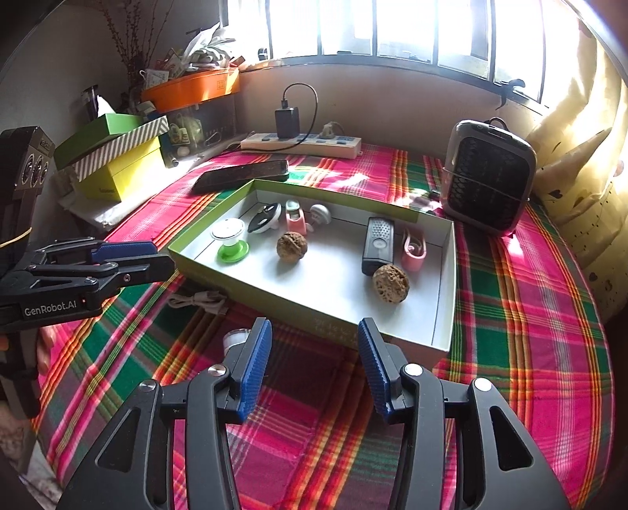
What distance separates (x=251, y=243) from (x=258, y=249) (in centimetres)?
1.5

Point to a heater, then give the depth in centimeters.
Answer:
(489,177), 21.1 centimeters

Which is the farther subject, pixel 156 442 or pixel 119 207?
pixel 119 207

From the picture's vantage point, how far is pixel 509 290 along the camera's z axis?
0.191 meters

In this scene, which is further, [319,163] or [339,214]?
[319,163]

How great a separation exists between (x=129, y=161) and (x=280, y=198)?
0.370m

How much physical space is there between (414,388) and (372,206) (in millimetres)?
207

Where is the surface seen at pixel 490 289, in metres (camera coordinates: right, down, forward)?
(0.180, 0.027, 0.196)

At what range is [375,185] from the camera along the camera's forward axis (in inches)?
13.46

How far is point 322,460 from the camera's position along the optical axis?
111 millimetres

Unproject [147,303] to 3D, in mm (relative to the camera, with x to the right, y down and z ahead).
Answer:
(-165, 40, 200)

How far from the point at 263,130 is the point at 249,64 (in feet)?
0.716

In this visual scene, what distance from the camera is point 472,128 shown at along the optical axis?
198mm

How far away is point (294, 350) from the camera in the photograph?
0.167 metres

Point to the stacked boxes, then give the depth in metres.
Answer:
[118, 157], 0.329 metres

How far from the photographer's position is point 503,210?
8.53 inches

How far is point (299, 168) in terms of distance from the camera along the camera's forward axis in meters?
0.394

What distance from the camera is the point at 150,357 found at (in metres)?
0.158
